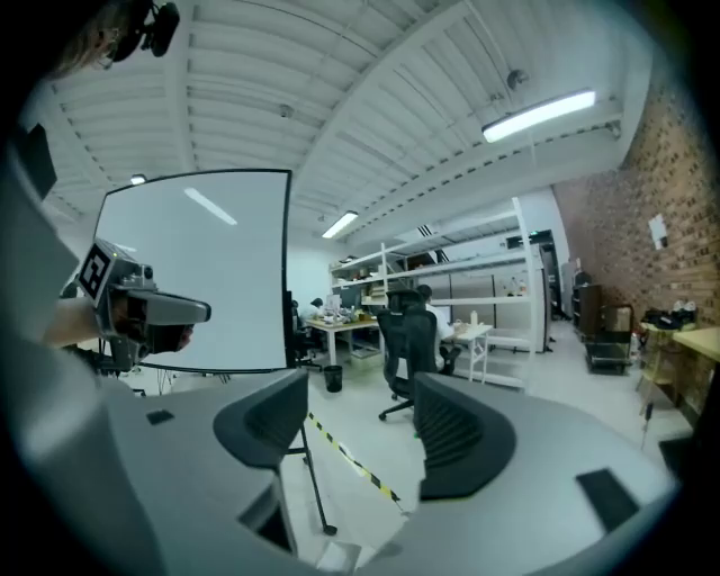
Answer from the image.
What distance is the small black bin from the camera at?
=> 1.81 meters.
